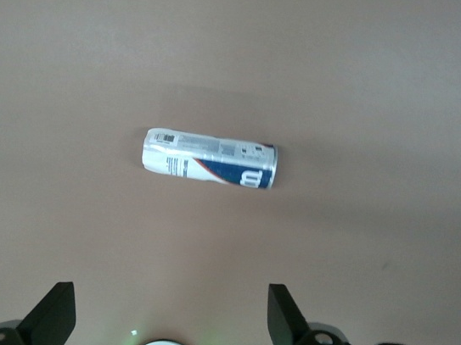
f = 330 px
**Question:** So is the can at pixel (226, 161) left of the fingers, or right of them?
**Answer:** right

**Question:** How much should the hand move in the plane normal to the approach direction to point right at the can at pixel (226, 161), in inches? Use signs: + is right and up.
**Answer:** 2.5, 2.3

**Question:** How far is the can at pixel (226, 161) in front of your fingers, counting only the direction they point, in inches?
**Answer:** 13.8

